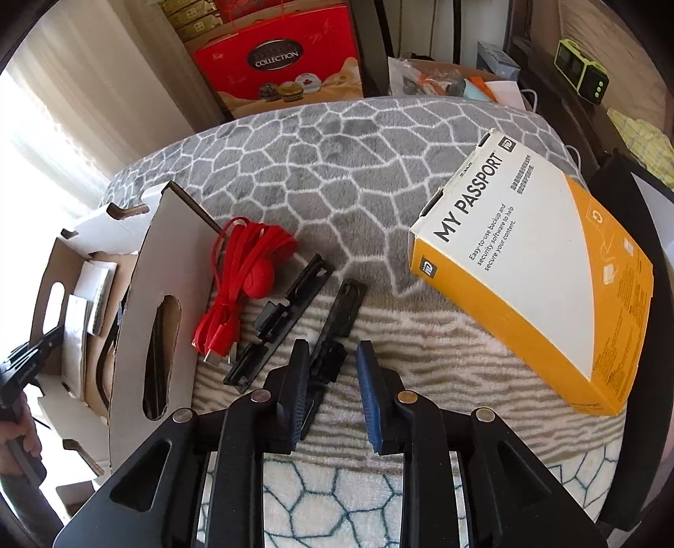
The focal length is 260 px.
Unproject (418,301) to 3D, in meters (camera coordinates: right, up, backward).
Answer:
(0.046, -0.011, -0.131)

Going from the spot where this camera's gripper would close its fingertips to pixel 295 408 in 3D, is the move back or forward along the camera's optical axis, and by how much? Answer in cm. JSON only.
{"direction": "back", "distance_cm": 5.4}

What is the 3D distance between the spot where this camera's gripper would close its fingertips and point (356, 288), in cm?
3.6

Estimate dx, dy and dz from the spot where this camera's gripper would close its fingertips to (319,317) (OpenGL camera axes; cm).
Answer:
(-0.7, 1.7, -0.9)

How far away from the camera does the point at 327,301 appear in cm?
14.1

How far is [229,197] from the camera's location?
0.612ft

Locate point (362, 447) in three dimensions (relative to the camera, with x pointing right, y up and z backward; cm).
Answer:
(1.5, -8.3, -10.9)

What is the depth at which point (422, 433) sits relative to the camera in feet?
0.198

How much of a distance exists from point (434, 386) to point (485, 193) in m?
0.096

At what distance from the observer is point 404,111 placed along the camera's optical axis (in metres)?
0.186

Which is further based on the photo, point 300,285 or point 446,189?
point 300,285

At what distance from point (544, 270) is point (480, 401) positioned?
7.0cm

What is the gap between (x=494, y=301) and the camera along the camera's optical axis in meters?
0.090

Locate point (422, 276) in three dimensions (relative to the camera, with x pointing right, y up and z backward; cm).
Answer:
(4.7, 0.2, -12.8)

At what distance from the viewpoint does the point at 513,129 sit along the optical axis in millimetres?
161

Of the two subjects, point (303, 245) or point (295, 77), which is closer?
point (303, 245)

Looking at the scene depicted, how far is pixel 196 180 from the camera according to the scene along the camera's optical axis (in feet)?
0.677

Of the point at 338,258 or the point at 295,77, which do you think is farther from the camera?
the point at 295,77

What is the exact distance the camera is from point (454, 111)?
0.583 ft

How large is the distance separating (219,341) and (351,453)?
0.088 m

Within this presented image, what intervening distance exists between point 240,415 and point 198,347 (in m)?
0.074

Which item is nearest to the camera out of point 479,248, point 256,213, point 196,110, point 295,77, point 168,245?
point 479,248

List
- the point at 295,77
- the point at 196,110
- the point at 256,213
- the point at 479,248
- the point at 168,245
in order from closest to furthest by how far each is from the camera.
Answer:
the point at 479,248 < the point at 168,245 < the point at 256,213 < the point at 295,77 < the point at 196,110

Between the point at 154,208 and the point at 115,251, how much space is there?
0.427 feet

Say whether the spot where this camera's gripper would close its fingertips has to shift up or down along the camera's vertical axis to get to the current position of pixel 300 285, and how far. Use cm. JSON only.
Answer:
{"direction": "up", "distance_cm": 3.4}

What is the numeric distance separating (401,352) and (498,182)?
0.098m

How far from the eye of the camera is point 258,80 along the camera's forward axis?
429mm
